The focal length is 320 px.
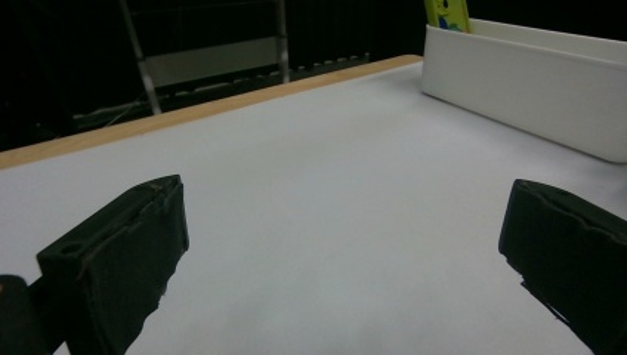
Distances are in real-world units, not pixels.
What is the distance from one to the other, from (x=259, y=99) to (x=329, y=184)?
0.27m

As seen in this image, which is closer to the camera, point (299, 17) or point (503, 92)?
point (503, 92)

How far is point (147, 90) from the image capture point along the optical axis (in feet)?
5.13

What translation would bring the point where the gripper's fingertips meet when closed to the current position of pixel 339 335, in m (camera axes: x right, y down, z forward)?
(0.005, 0.084, 0.073)

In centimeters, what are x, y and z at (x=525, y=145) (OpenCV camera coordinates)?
(24.0, -3.7, 36.2)

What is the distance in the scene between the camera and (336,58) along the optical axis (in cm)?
264.2

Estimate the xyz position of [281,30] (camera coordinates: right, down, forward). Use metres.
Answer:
(-0.177, -0.817, 1.769)

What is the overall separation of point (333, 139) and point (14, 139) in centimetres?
154.0

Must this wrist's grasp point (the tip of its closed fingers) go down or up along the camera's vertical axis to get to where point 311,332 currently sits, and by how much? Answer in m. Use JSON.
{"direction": "down", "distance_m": 0.083}

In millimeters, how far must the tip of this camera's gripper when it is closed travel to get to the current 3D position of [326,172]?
209

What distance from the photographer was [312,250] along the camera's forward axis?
23.9cm

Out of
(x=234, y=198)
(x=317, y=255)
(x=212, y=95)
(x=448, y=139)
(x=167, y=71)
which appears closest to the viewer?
(x=317, y=255)

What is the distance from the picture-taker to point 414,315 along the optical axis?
0.20 m

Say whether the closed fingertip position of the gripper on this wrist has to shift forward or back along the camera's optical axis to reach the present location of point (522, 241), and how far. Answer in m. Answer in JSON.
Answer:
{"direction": "back", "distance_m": 0.033}

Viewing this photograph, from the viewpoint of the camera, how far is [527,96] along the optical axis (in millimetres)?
364

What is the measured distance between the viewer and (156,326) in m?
0.19

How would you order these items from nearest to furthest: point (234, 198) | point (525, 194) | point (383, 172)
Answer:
point (525, 194), point (234, 198), point (383, 172)

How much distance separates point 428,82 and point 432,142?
143mm

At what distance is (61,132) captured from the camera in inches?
56.61

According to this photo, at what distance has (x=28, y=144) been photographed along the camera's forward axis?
143.9 cm

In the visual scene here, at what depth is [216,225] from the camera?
0.856 ft

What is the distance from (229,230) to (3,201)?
21.3 centimetres

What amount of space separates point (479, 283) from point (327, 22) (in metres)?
2.54

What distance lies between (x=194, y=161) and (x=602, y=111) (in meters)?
0.41

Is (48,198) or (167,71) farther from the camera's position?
(167,71)

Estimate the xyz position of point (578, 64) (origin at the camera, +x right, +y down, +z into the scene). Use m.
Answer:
(0.262, -0.112, 0.314)

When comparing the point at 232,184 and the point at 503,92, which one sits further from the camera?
the point at 503,92
